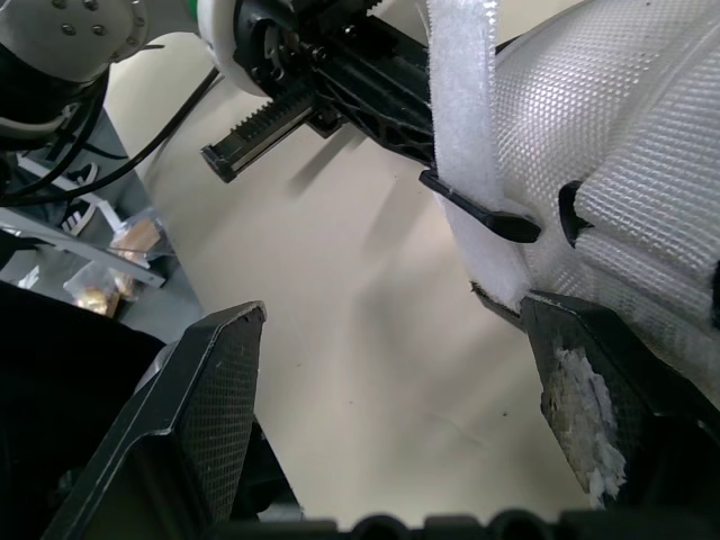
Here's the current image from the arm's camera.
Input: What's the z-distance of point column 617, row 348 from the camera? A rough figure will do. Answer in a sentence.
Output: The z-distance from the camera to point column 617, row 348 is 0.07 m.
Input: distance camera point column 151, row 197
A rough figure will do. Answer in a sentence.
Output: The distance between the lens and point column 151, row 197 is 0.27 m.
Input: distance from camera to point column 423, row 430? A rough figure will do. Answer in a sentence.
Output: Point column 423, row 430 has a depth from the camera of 0.13 m.
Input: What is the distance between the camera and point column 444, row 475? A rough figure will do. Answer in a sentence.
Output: From where the picture was taken, point column 444, row 475 is about 0.12 m away.
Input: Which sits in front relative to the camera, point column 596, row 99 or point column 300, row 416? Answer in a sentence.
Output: Comparing how far point column 596, row 99 and point column 300, row 416 are from the camera, the nearer is point column 596, row 99.
